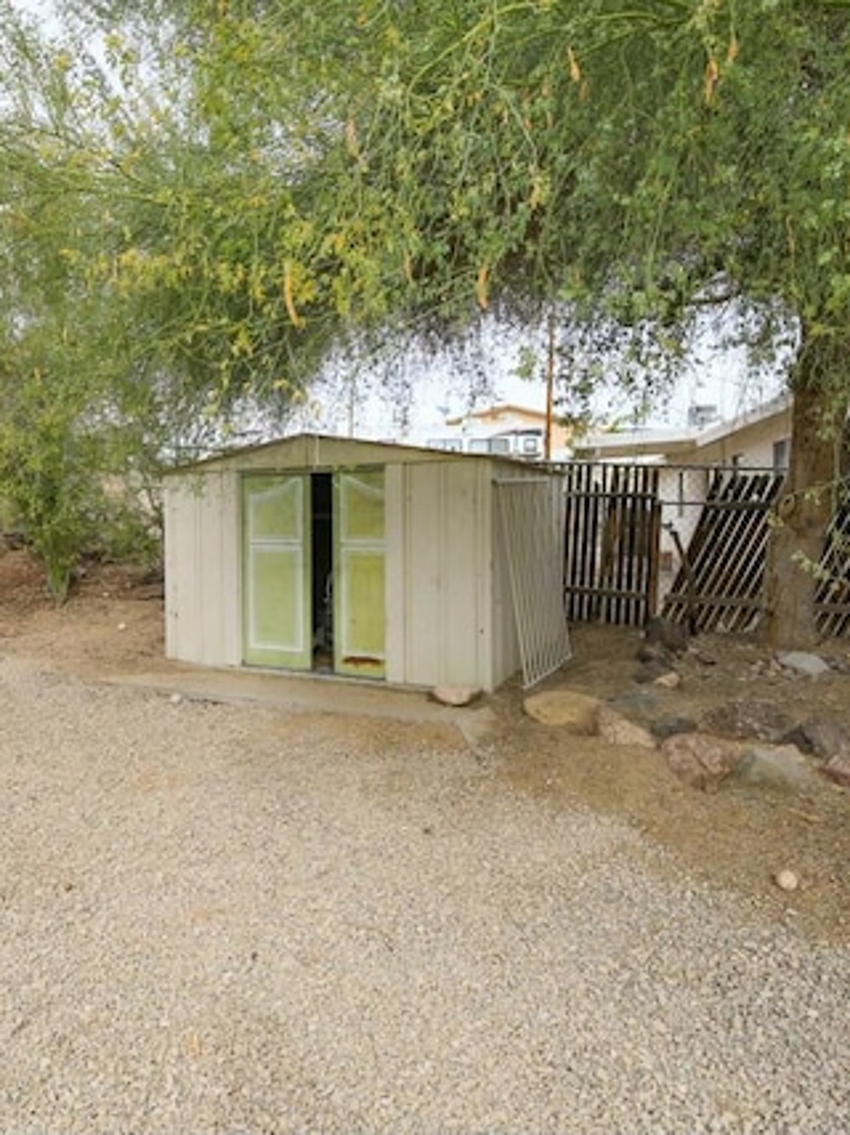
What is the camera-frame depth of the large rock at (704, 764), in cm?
400.2
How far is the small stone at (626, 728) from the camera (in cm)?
456.2
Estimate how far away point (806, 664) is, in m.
5.88
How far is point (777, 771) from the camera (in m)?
3.84
